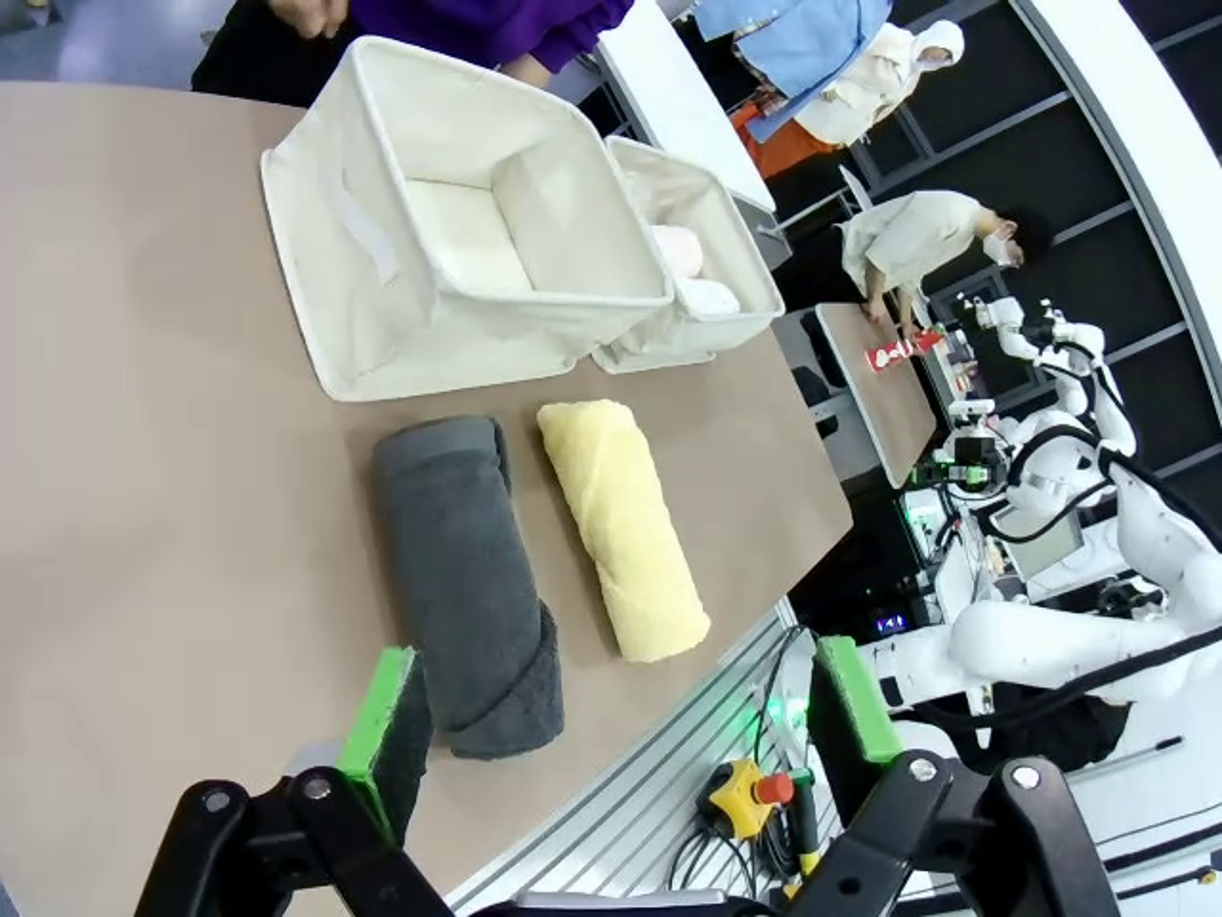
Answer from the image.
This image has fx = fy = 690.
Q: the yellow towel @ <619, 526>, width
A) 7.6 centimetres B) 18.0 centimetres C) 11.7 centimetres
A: A)
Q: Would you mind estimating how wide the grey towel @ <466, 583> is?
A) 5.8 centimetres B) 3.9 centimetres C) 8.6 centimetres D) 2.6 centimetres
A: C)
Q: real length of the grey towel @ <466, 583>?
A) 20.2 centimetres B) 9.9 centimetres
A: A)
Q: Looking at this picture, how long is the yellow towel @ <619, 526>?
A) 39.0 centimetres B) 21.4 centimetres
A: B)
